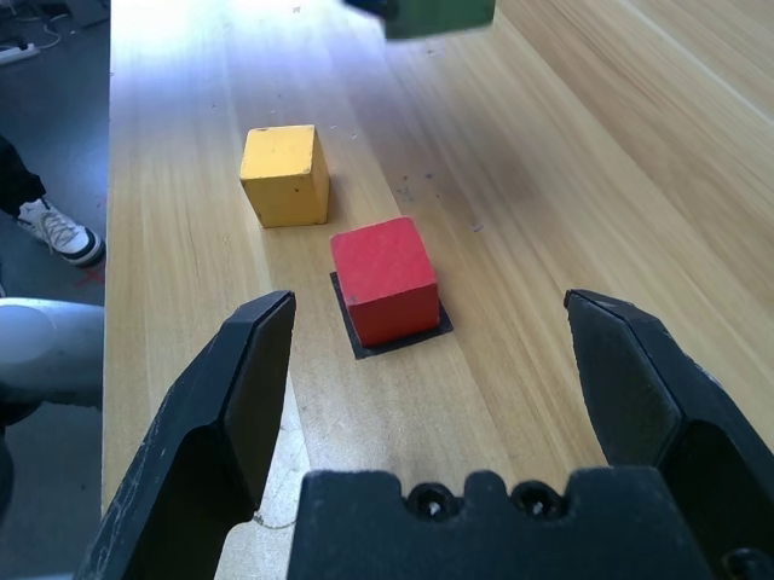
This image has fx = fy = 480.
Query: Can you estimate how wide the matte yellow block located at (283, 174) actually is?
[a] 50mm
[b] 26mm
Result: a
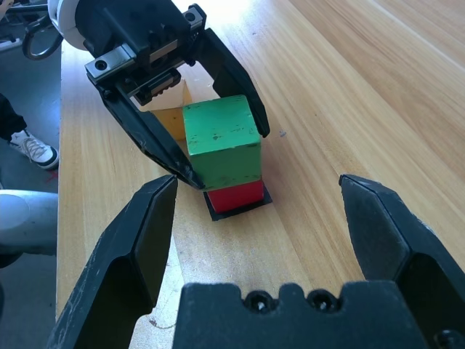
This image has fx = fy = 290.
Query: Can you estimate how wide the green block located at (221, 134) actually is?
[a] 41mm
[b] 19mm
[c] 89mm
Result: a
